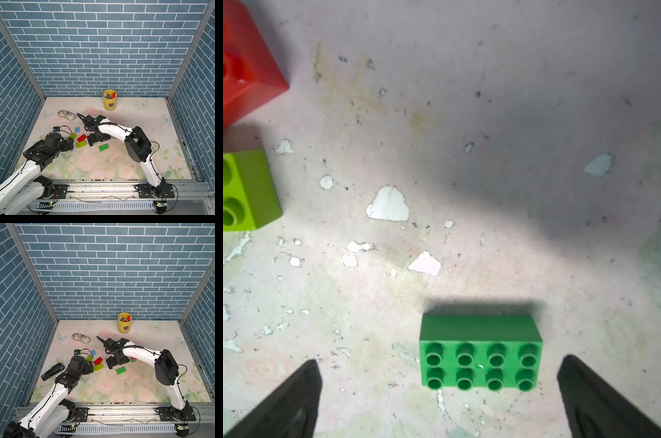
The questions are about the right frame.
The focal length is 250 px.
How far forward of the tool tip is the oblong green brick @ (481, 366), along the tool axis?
0.02m
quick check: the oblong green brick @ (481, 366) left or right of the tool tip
Right
